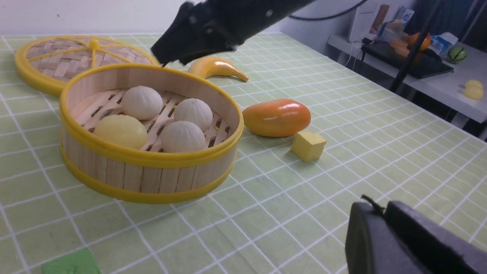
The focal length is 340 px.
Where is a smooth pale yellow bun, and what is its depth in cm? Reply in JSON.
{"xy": [120, 129], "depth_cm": 37.6}
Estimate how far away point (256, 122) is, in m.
0.517
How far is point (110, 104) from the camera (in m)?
0.469
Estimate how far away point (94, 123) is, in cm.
42.9
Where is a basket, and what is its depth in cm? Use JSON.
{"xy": [146, 176], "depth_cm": 35.8}
